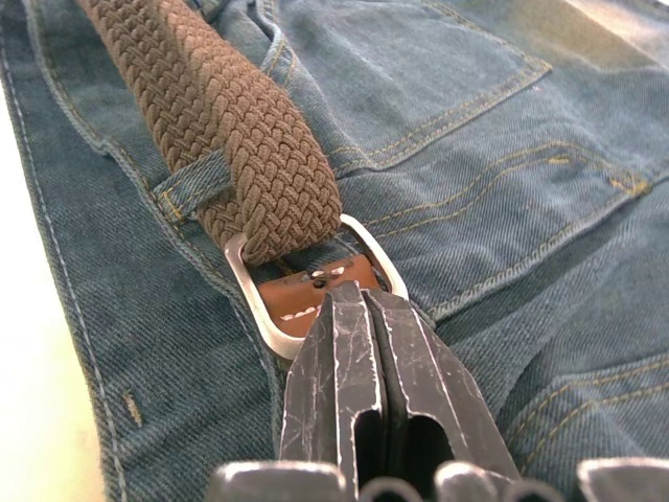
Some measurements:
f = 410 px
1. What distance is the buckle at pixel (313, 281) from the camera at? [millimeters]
104 mm
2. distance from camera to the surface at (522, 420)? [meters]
0.098 m
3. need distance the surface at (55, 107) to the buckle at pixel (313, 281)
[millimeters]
118 mm
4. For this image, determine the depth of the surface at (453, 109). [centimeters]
18.6 cm
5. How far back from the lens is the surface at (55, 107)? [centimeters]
14.4 cm
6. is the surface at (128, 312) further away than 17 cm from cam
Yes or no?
no
